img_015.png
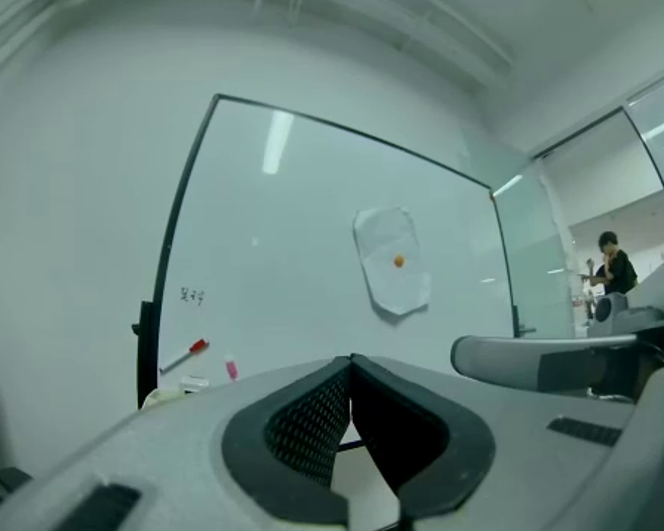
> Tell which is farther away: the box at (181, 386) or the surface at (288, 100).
Comparing the box at (181, 386) with the surface at (288, 100), the object at greater depth is the surface at (288, 100).
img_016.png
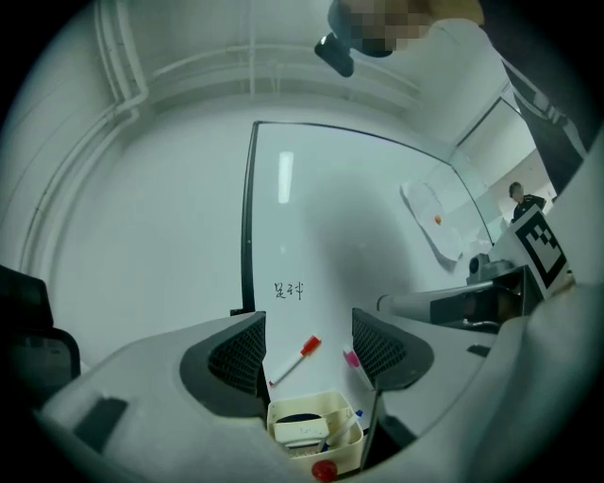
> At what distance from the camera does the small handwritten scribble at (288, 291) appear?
The distance from the camera to the small handwritten scribble at (288, 291) is 9.2 in.
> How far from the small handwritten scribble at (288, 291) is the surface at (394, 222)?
The vector from the surface at (394, 222) to the small handwritten scribble at (288, 291) has a length of 11.8 in.
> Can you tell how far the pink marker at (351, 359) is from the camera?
The camera sees the pink marker at (351, 359) at a depth of 7.8 in.
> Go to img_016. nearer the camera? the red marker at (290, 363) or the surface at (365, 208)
Comparing the red marker at (290, 363) and the surface at (365, 208), the smaller distance from the camera belongs to the red marker at (290, 363).
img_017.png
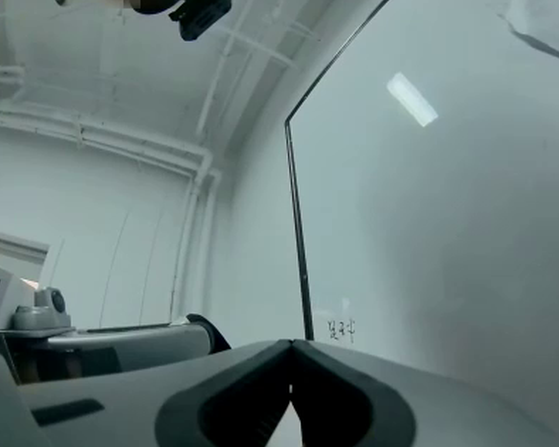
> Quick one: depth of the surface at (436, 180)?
By my estimate, the surface at (436, 180) is 7.4 in from the camera.
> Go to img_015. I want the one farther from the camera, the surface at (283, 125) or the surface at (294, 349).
Between the surface at (283, 125) and the surface at (294, 349), the more distant from the lens is the surface at (283, 125).
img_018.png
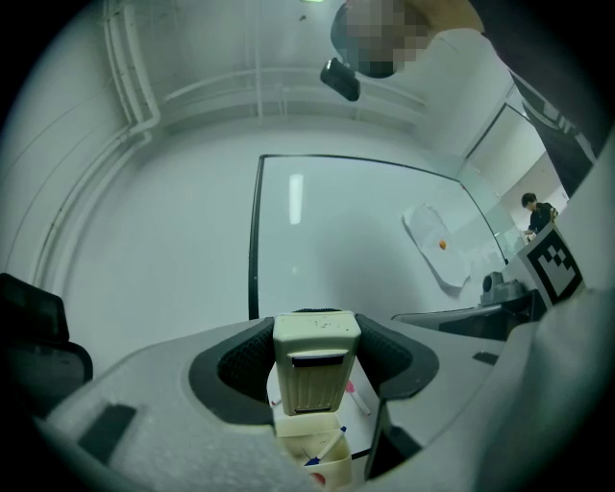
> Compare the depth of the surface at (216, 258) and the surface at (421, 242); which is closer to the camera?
Measured from the camera, the closer of the surface at (216, 258) and the surface at (421, 242) is the surface at (216, 258).
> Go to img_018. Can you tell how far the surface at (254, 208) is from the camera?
Measured from the camera, the surface at (254, 208) is 14.1 in away.
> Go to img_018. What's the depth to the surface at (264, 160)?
The surface at (264, 160) is at a depth of 17.9 in.
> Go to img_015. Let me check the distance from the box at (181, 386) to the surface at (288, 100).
From the box at (181, 386) to the surface at (288, 100) it is 48.5 in.
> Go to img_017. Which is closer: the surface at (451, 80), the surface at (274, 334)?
Of the surface at (451, 80) and the surface at (274, 334), the camera is closer to the surface at (451, 80).
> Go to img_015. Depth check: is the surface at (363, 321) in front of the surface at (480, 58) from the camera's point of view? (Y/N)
Y.
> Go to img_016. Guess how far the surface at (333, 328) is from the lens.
The distance from the camera to the surface at (333, 328) is 8.7 in.
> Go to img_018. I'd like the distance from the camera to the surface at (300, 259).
The photo places the surface at (300, 259) at a depth of 12.2 in.
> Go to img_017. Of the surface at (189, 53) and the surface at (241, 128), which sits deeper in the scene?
Between the surface at (189, 53) and the surface at (241, 128), the object deeper in the scene is the surface at (241, 128).
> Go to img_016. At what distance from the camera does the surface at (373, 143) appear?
The depth of the surface at (373, 143) is 18.0 in.
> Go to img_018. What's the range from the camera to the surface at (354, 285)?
The camera is separated from the surface at (354, 285) by 11.7 in.
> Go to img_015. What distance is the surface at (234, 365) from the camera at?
Relative to the camera, the surface at (234, 365) sits at a depth of 16.3 in.
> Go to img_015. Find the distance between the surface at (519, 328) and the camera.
By my estimate, the surface at (519, 328) is 31.7 in from the camera.
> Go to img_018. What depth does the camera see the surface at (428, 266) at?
The surface at (428, 266) is at a depth of 13.3 in.
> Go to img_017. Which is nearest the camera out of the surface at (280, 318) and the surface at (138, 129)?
Of the surface at (280, 318) and the surface at (138, 129), nearest the camera position is the surface at (280, 318).
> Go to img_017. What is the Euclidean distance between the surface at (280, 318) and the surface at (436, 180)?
The distance separating the surface at (280, 318) and the surface at (436, 180) is roughly 37.6 in.
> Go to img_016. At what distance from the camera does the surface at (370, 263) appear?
The distance from the camera to the surface at (370, 263) is 10.9 in.
